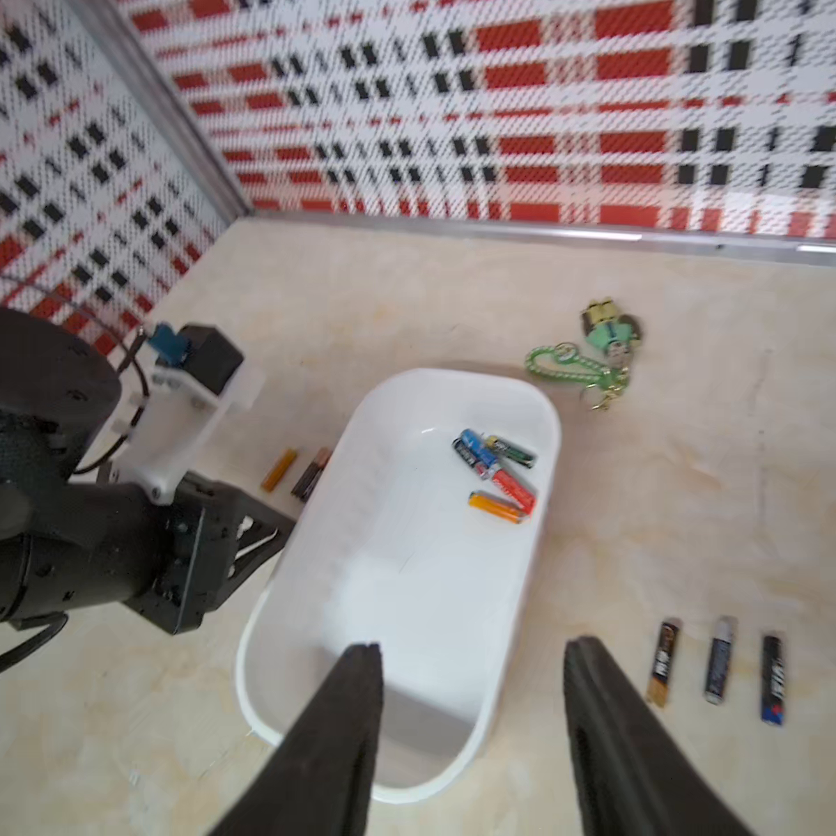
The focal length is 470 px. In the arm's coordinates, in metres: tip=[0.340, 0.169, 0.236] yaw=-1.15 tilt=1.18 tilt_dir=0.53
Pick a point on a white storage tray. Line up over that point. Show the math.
White storage tray: at (400, 570)
Going straight down, the gripper lands at: (571, 781)
Offset right in the picture ≈ -0.112 m
Offset up in the picture ≈ 0.122 m
Picture right, in the arm's axes = (cos(yaw), sin(yaw)) = (cos(-1.15), sin(-1.15)) = (0.408, -0.913)
Picture up, in the arm's axes = (-sin(yaw), cos(yaw)) = (0.913, 0.408)
Move = offset right * picture right + offset up * picture up = -0.112 * (0.408, -0.913) + 0.122 * (0.913, 0.408) = (0.066, 0.152) m
New position = tip + move = (0.340, 0.169) + (0.066, 0.152) = (0.406, 0.321) m
Length of the move = sqrt(0.066^2 + 0.152^2) = 0.166 m
Lined up before the move (within 0.02 m)? 0.166 >= 0.02, so no
